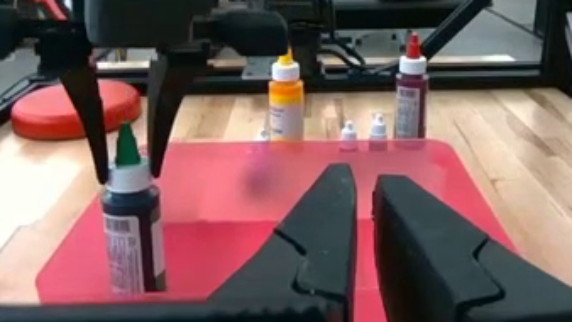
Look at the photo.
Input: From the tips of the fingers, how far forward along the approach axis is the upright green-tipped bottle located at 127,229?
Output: 195 mm
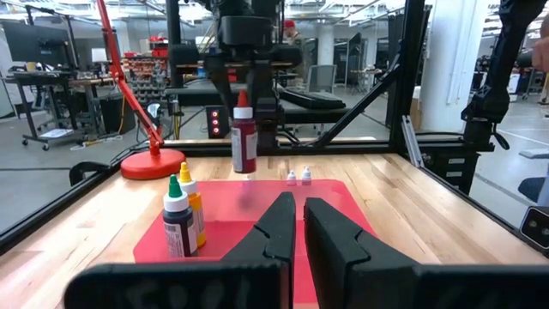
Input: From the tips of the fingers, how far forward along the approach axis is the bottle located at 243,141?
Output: 292 mm
